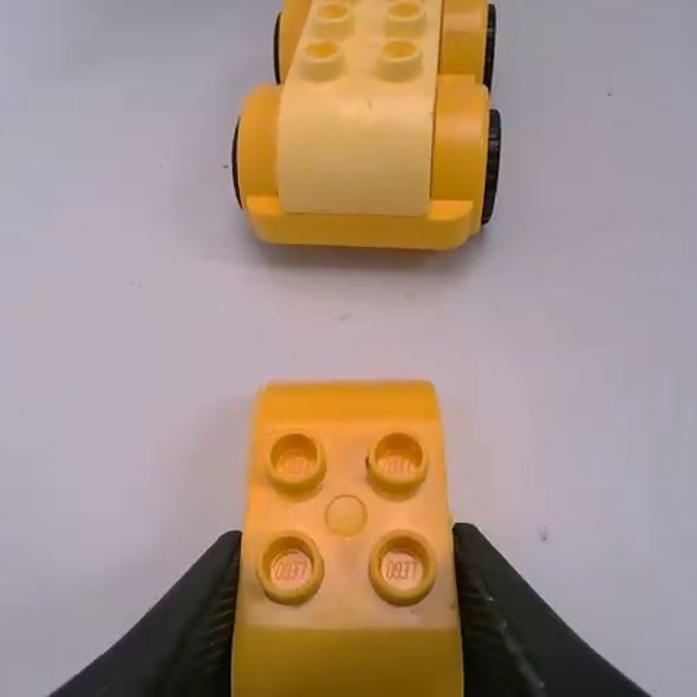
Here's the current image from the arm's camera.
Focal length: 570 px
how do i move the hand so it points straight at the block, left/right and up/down 0.0 inches to the left and 0.5 inches up.
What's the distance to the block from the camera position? Depth: 3.5 inches.
